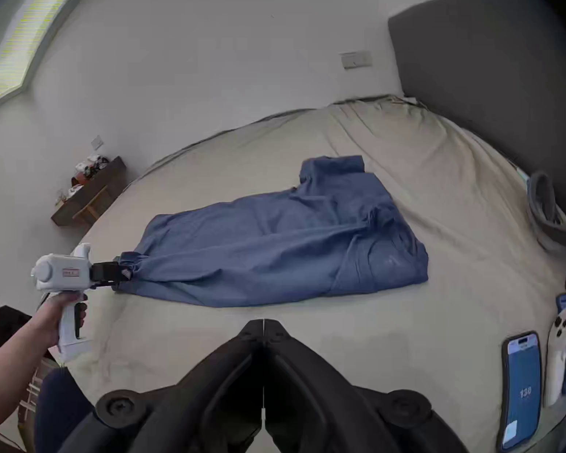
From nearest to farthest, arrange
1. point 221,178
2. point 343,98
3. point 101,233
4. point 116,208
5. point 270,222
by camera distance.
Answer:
point 270,222 < point 221,178 < point 101,233 < point 116,208 < point 343,98

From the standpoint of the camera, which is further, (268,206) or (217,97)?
(217,97)

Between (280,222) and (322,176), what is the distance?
145 millimetres

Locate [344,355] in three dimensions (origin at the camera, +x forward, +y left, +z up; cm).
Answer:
(20.4, -7.4, -14.6)

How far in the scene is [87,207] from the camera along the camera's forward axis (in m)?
1.109

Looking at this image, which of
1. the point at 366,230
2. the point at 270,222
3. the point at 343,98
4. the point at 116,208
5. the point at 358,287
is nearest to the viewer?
the point at 358,287

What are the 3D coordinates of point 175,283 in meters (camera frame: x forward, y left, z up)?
(0.337, 0.196, -0.105)

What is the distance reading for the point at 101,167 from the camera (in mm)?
1314

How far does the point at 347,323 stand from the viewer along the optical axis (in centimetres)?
23.2

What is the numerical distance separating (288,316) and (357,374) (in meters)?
0.118

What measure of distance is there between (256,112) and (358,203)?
114.5 cm

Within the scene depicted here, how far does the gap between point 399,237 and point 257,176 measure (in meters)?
0.439

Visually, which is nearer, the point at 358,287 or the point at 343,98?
the point at 358,287

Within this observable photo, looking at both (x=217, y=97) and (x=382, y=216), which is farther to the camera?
(x=217, y=97)

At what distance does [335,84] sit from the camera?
104.3 centimetres

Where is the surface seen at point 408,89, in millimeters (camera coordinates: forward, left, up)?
(878, -724, 774)

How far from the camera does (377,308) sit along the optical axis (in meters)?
0.234

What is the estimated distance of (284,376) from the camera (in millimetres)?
67

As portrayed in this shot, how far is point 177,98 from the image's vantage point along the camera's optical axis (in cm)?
113.5

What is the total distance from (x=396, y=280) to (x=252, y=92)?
1305 mm

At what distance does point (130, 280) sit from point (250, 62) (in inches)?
50.27

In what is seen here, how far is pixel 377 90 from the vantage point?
3.358 feet

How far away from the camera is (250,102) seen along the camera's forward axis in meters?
1.170
